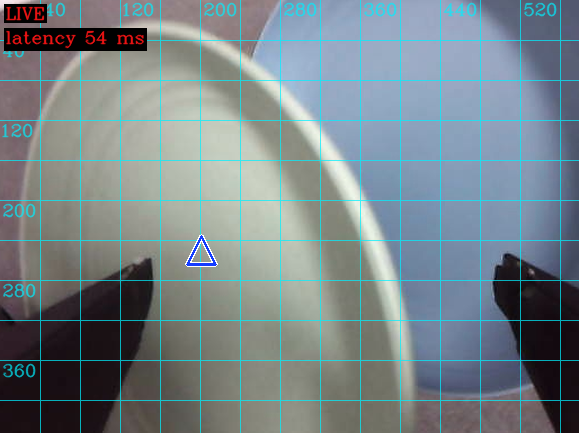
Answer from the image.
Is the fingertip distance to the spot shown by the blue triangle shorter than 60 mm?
no
